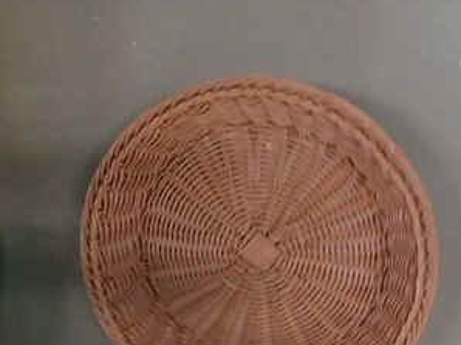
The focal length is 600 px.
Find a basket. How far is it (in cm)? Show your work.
Pixel: (260, 232)
Edge pixels: (82, 250), (437, 250)
Size in pixels = 437 - 82 = 355 px
Physical size ≈ 28.9 cm
Distance from the camera = focal length * physical size / size in pixels = 600 * 28.9 / 355 = 48.8 cm
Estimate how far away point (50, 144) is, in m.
0.54
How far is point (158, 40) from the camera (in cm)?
50.0
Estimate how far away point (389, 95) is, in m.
0.49
